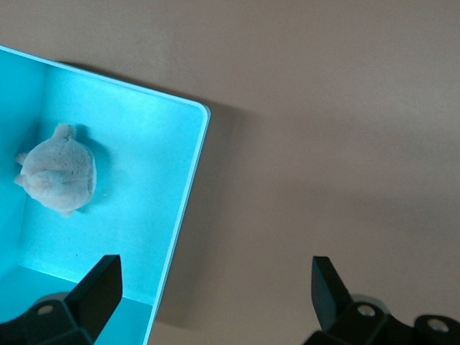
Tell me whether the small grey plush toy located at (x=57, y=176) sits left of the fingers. yes
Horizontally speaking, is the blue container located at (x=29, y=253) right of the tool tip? no
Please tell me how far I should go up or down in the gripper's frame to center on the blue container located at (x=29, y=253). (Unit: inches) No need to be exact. down 4 inches
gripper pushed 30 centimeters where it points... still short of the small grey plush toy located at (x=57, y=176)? no
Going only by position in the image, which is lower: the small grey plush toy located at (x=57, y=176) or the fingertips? the fingertips
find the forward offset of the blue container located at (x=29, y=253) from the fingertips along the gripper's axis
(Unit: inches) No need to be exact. 11 inches
